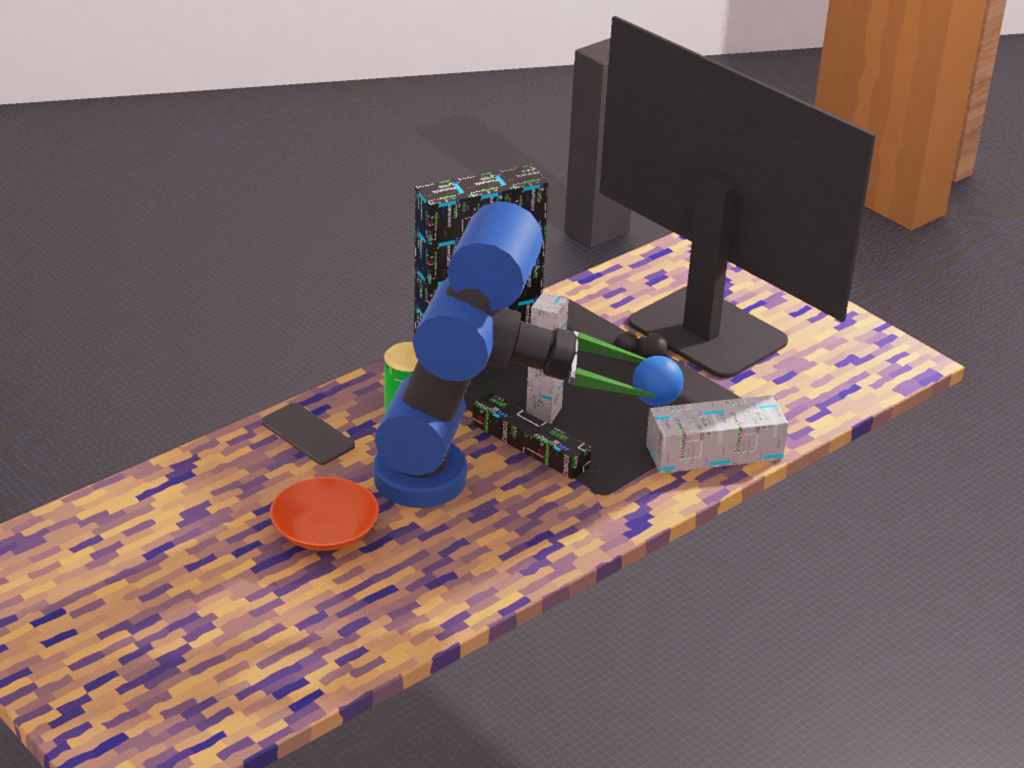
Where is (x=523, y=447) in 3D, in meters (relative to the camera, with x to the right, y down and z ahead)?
(0.017, 0.092, 2.778)

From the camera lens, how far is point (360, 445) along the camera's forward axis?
2788mm

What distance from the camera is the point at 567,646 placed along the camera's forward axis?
144.88 inches

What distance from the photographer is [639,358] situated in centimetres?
255.1

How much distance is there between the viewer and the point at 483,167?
5.215 m

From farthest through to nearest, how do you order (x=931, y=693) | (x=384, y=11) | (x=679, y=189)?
(x=384, y=11), (x=931, y=693), (x=679, y=189)

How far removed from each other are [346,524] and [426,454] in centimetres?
14.7

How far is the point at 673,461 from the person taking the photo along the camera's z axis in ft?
9.011

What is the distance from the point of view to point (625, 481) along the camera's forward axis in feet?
8.980

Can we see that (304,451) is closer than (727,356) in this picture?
Yes

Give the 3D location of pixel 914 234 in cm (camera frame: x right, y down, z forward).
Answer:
(105.4, -39.2, 500.2)

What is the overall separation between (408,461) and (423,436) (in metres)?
0.052

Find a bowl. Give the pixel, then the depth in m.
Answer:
(324, 512), 2.653 m

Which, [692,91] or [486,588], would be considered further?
[692,91]

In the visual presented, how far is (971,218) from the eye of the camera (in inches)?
200.05

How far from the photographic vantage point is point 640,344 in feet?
9.924

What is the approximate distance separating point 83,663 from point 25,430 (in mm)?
1872

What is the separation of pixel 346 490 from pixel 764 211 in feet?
2.489
